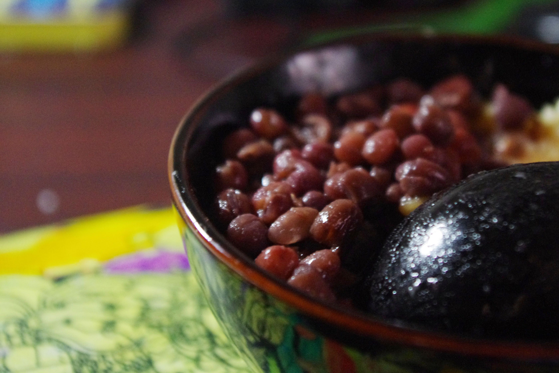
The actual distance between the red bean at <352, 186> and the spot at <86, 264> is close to 2.9 in.
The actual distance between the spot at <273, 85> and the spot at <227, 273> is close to 2.8 in.
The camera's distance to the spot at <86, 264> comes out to 9.1 in.
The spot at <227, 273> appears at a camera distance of 6.5 in.
